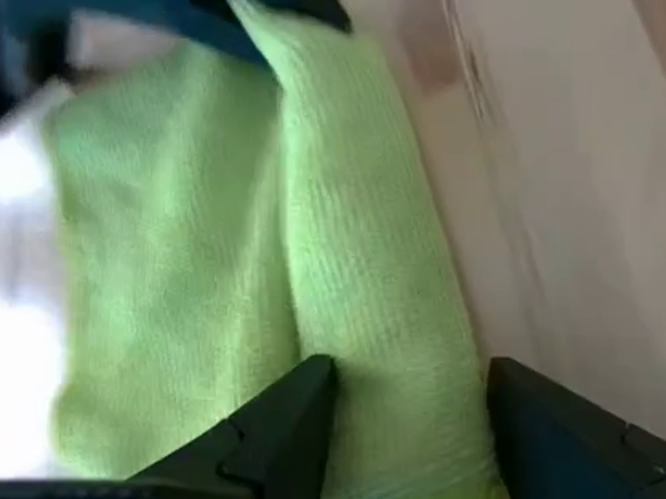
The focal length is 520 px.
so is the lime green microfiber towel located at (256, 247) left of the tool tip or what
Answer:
Yes.
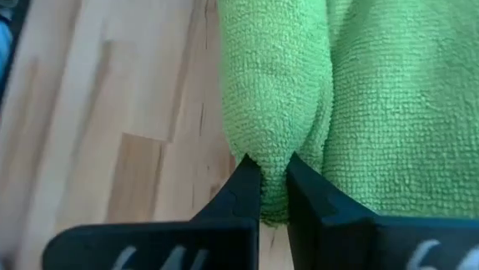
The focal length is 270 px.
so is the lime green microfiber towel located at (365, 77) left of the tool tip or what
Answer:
No.
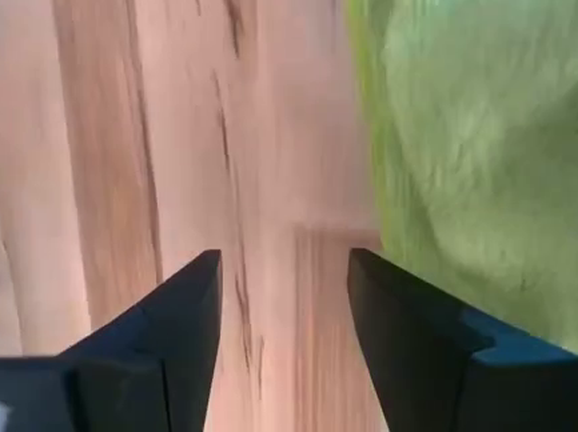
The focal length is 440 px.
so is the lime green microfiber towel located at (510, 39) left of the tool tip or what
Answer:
No.
